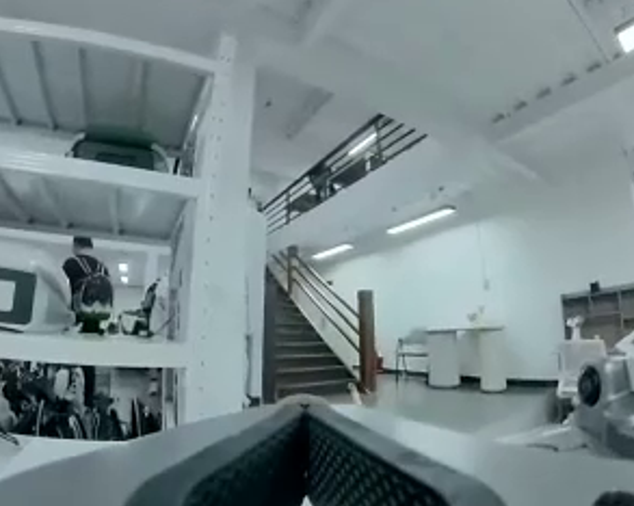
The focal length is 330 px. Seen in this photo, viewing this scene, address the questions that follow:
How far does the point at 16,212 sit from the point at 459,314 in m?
4.439

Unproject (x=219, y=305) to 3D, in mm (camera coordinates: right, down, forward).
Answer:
(-359, 198, 1171)

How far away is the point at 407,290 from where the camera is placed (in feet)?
15.736

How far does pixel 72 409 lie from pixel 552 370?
4101 mm

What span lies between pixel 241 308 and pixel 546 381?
11.689 feet

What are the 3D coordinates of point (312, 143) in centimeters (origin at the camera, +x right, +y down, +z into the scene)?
(-6.5, -185.8, 538.2)

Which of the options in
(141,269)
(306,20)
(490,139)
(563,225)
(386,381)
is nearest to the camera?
(306,20)

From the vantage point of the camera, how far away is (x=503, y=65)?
2.080 m

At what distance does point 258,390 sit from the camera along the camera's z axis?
3022 mm

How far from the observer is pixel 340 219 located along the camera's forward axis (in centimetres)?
506.5

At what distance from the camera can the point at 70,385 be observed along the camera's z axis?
1.965m

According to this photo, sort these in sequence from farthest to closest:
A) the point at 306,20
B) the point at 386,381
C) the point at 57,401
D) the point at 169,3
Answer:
the point at 386,381 → the point at 306,20 → the point at 169,3 → the point at 57,401

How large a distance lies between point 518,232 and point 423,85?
2.285 m

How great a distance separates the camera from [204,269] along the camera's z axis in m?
0.761

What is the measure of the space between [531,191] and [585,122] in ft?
3.515

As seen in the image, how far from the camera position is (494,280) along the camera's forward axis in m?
3.783

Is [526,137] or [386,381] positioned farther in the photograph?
[386,381]

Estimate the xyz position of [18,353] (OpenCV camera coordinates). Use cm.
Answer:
(-61.1, 21.2, 51.1)

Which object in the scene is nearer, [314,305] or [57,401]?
[57,401]

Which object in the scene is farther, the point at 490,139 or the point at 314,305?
the point at 314,305

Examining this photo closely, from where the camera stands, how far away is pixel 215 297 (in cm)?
116.9

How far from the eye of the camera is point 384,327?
5.045 meters

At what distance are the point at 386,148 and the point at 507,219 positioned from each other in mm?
1787
